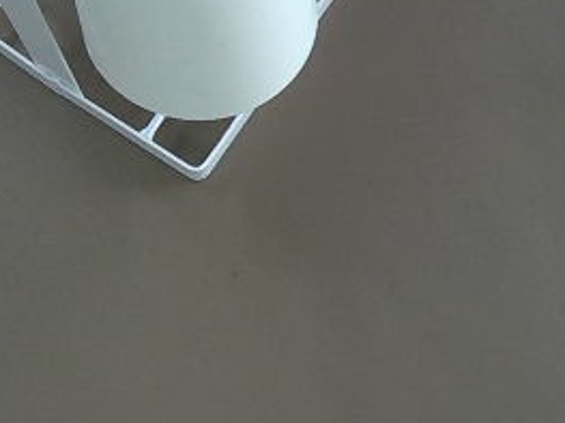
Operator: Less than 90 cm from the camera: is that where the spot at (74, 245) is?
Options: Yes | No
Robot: Yes
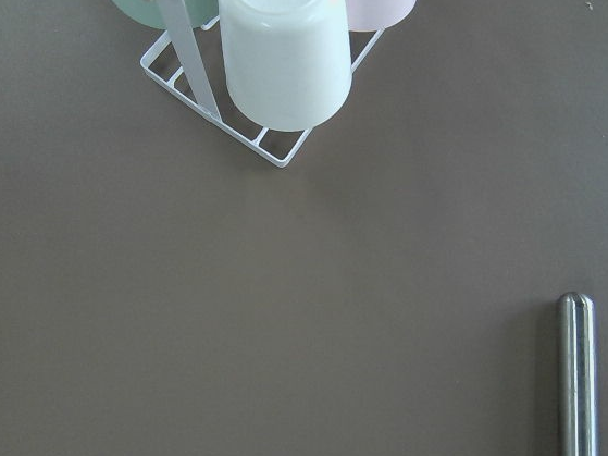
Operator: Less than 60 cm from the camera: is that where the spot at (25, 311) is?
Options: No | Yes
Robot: Yes
